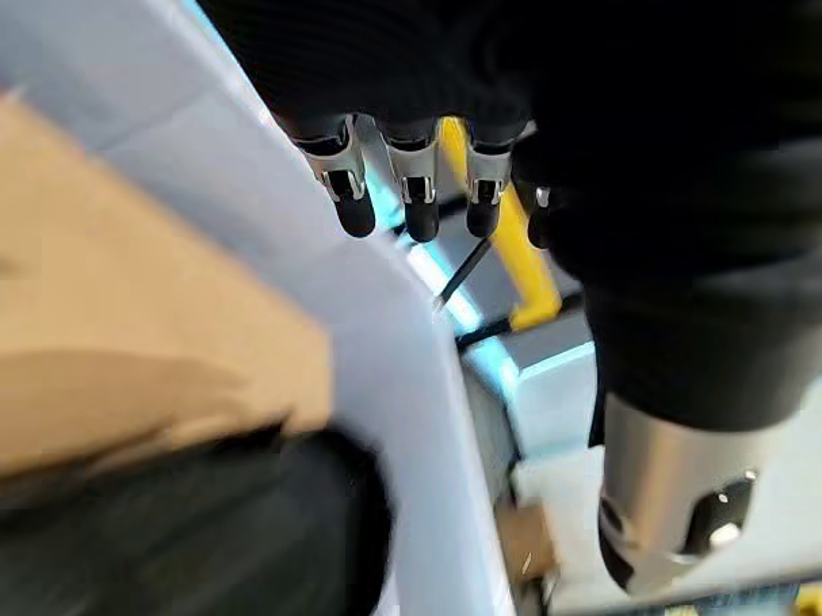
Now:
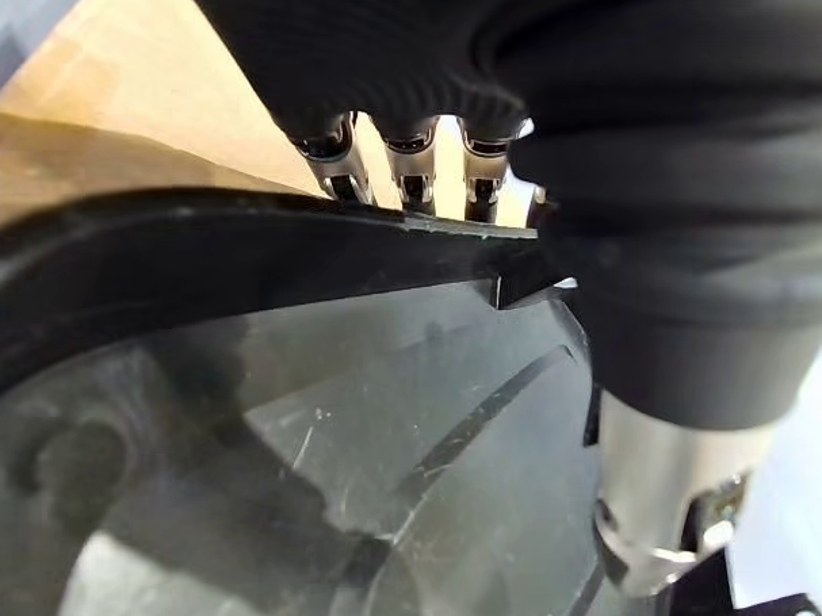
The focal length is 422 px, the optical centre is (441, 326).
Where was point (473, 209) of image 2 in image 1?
on the gripper
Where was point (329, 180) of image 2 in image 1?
on the gripper
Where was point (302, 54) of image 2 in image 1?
on the gripper
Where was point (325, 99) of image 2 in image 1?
on the gripper
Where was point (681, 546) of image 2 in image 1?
on the gripper
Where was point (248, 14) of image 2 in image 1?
on the gripper
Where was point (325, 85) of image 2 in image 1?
on the gripper
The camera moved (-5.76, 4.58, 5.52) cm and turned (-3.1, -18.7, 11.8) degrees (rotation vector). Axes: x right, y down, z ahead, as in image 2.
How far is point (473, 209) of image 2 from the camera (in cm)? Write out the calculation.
Match in image 1: it moves with the camera, so can't triangulate
Depth ≈ 16.4 cm
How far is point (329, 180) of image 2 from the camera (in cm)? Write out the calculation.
Match in image 1: it moves with the camera, so can't triangulate
Depth ≈ 13.6 cm
